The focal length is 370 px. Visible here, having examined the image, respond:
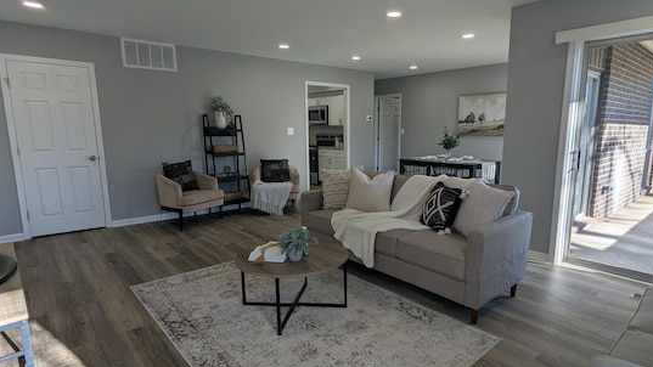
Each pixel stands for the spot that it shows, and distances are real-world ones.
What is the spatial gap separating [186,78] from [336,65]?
8.89 feet

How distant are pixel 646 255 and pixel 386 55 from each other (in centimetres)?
426

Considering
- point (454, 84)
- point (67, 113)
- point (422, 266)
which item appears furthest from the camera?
point (454, 84)

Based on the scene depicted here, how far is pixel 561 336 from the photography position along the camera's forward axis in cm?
220

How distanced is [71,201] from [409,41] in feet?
15.6

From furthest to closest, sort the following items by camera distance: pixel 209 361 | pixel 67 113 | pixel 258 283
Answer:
pixel 67 113 > pixel 258 283 > pixel 209 361

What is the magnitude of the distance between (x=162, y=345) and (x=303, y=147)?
4768mm

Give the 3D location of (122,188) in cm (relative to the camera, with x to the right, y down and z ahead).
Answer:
(-268, 7, 500)

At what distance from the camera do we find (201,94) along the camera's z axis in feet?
17.9

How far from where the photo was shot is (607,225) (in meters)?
3.82

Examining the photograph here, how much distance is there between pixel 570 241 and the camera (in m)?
3.45

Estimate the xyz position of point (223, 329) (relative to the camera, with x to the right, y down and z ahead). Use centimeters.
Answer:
(-67, 95, 241)

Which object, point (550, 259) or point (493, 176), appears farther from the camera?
point (493, 176)

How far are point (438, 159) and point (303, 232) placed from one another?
4221 mm

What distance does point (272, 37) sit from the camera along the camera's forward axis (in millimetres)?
4721

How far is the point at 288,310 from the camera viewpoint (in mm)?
2552

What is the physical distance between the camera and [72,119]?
15.2 feet

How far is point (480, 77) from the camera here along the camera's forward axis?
22.1ft

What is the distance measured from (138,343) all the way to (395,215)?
2.10 meters

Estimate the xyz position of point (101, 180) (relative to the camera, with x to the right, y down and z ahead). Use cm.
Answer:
(-286, -4, 486)

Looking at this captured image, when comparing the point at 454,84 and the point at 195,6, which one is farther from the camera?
the point at 454,84

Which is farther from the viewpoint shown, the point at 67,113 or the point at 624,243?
the point at 67,113

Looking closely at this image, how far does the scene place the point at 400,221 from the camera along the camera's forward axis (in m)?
3.05
